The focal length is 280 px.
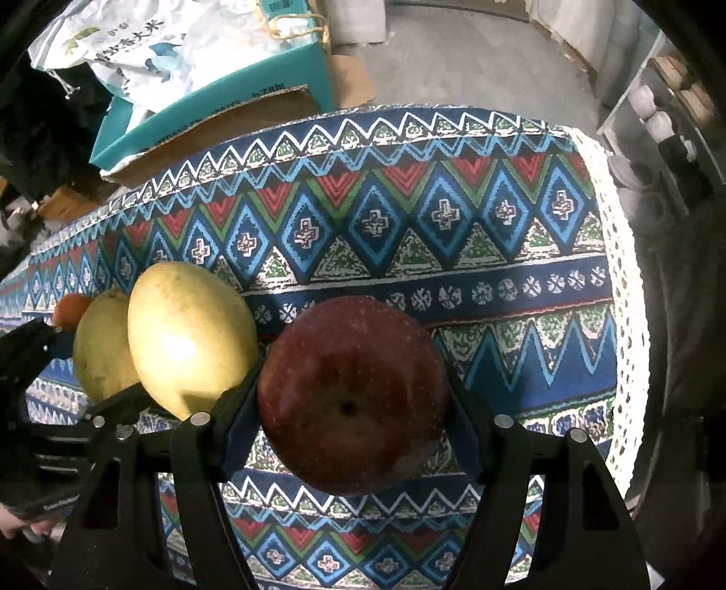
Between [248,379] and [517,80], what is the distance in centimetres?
102.9

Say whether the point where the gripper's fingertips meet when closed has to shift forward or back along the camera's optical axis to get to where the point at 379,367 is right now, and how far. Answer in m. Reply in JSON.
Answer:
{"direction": "back", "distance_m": 0.049}

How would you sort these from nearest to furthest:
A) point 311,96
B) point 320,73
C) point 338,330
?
point 338,330 → point 320,73 → point 311,96

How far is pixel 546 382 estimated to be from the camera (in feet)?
0.361

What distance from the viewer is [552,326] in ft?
0.373

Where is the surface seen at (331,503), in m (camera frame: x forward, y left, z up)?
(0.123, 0.011, -0.117)

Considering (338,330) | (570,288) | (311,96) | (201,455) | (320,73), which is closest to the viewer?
(201,455)

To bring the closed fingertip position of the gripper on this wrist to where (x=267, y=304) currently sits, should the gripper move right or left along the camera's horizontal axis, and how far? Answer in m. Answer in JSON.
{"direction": "left", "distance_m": 0.047}

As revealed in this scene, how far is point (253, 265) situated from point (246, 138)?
3.16 inches

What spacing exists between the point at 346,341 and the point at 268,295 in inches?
3.14

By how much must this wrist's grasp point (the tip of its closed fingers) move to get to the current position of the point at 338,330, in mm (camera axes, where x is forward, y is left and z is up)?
(-43, 5, 25)

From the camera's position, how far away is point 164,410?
14.9 centimetres

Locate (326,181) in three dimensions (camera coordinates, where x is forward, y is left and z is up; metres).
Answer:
(0.141, 0.013, 0.060)

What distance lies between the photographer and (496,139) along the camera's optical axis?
12.1 cm

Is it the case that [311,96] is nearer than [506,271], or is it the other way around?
[506,271]

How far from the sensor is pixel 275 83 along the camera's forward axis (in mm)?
239

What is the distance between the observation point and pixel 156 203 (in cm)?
15.0

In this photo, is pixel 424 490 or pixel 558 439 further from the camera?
pixel 424 490

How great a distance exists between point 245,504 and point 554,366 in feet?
0.642

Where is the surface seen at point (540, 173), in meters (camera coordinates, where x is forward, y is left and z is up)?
(0.117, -0.103, 0.065)

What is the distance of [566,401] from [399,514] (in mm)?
106

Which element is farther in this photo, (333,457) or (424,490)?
(424,490)

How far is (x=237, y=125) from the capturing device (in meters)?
0.284

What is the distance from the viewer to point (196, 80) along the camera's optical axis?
0.763 ft

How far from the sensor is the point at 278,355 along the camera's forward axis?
0.091 meters

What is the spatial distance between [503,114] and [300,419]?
0.602 feet

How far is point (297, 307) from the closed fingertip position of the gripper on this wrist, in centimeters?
4.5
